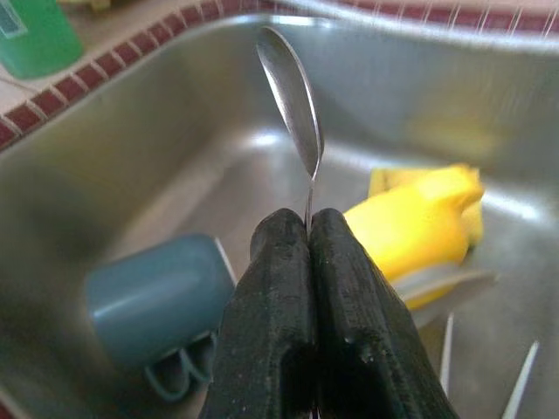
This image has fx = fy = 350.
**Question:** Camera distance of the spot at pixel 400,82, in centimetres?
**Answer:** 28.4

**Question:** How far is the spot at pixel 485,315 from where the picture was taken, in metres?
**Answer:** 0.257

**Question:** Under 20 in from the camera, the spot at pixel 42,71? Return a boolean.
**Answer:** true

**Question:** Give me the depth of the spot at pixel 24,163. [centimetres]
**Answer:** 24.8

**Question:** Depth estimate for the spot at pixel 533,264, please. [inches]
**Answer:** 10.7

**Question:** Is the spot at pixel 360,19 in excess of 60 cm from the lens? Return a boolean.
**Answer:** false

